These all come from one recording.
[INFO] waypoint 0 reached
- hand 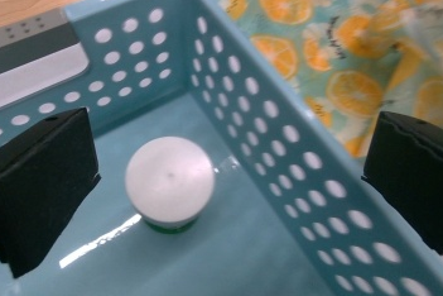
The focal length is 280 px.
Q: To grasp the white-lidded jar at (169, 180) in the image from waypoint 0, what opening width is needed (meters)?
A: 0.040
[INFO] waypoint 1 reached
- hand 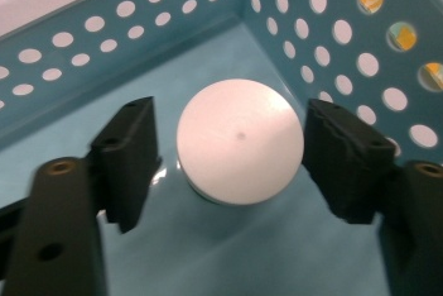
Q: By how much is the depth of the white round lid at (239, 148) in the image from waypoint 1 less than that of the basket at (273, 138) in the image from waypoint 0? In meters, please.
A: 0.054
